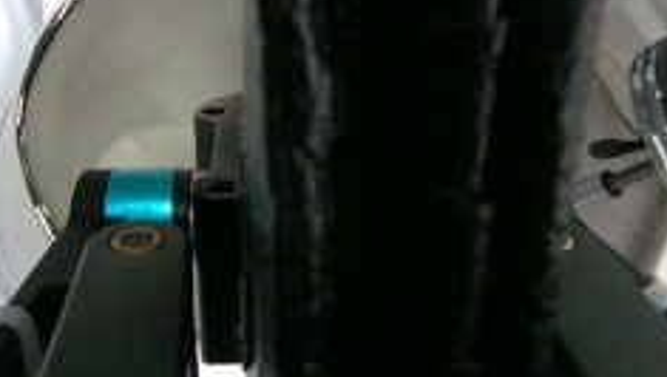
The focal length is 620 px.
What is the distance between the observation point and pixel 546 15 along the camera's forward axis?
0.049 m

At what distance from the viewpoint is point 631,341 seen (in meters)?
0.066

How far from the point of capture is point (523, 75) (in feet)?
0.164

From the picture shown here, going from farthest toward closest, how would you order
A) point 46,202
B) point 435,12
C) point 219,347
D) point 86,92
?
1. point 86,92
2. point 46,202
3. point 219,347
4. point 435,12

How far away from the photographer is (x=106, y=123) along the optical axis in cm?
22.6

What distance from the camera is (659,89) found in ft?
2.843

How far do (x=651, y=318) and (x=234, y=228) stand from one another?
53 mm

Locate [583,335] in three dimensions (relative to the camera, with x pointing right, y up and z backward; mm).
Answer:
(25, -15, -66)

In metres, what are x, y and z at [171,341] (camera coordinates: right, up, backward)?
(-0.016, -0.015, -0.061)

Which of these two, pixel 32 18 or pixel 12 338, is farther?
pixel 32 18

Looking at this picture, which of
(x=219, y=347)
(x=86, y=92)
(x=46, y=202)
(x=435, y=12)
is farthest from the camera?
(x=86, y=92)

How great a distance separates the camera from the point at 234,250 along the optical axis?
9.1 centimetres

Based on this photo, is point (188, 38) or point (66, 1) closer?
point (66, 1)

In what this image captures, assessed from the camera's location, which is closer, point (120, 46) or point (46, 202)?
point (46, 202)

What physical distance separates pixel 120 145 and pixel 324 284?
0.660 feet

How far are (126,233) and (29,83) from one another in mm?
107

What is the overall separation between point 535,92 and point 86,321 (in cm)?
4.8

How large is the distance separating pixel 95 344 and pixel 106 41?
6.26 inches

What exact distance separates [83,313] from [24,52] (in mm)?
216

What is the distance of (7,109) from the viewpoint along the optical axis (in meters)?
0.229

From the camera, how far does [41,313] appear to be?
75mm

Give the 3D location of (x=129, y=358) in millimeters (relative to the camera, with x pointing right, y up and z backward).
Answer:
(-20, -17, -58)

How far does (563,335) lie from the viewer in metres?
0.066
